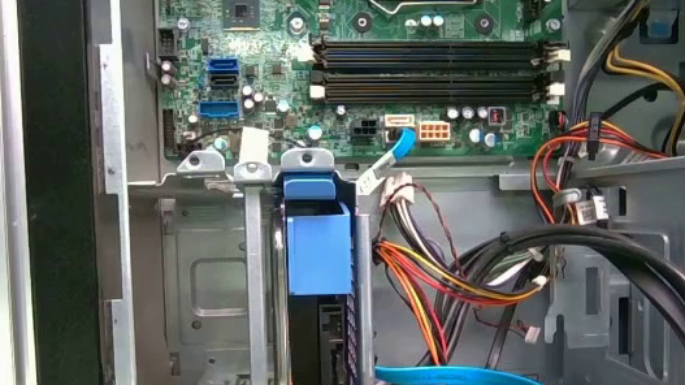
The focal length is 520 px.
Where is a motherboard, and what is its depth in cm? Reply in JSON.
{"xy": [336, 31], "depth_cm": 31.1}
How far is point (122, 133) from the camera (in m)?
0.156
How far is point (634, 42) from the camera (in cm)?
33.5
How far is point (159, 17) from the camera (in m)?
0.303
